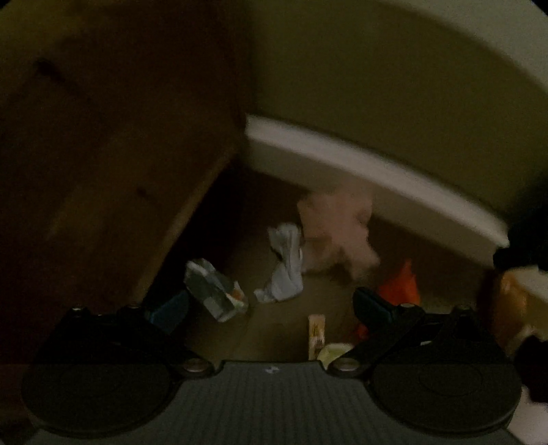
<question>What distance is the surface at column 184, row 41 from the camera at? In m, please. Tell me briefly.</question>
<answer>The depth of the surface at column 184, row 41 is 0.143 m.</answer>
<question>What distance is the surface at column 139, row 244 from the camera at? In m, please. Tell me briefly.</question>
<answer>The depth of the surface at column 139, row 244 is 0.205 m.</answer>
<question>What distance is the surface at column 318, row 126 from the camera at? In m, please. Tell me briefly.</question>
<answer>The depth of the surface at column 318, row 126 is 0.304 m.</answer>
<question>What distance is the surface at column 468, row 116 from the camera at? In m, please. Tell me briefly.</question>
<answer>The depth of the surface at column 468, row 116 is 0.183 m.</answer>
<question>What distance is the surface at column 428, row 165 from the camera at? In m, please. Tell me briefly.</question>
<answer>The depth of the surface at column 428, row 165 is 0.271 m.</answer>
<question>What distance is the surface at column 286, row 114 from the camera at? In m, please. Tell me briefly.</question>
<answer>The depth of the surface at column 286, row 114 is 0.307 m.</answer>
